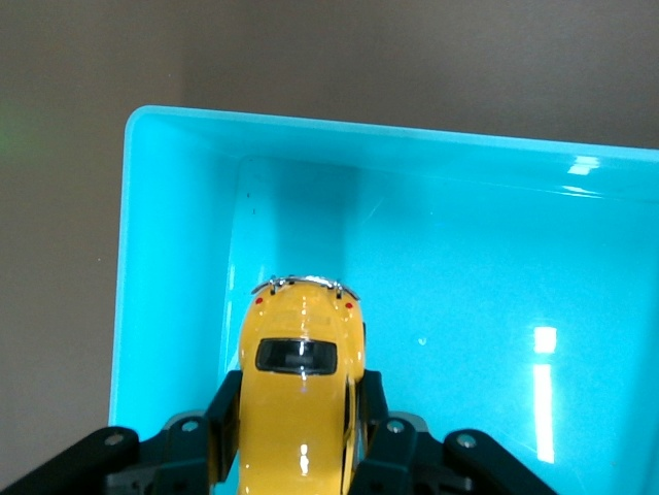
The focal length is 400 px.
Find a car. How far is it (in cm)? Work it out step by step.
Position in the image: (300, 387)
Endpoints: (241, 385), (365, 385)
Size in the image = 365 - 241 = 124 px
Actual size: about 4.5 cm
Depth = focal length * actual size / size in the image = 400 * 4.5 / 124 = 14.5 cm
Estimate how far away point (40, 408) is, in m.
0.392
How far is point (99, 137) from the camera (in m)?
0.340
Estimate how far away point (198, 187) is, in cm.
26.7
